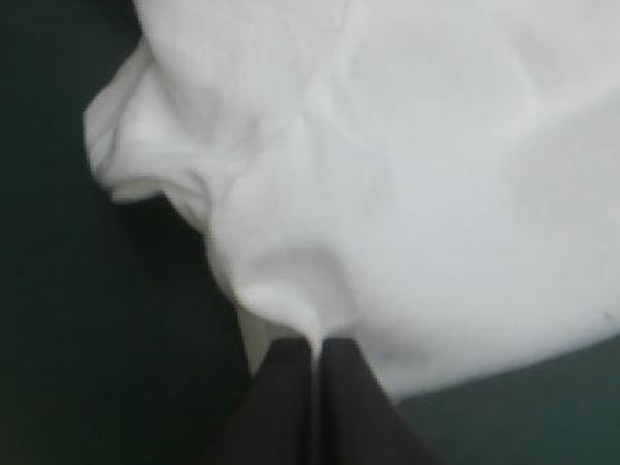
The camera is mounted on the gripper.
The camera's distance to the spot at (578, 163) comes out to 19 centimeters.
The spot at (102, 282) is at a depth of 17 centimeters.
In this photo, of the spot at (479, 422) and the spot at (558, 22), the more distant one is the spot at (558, 22).
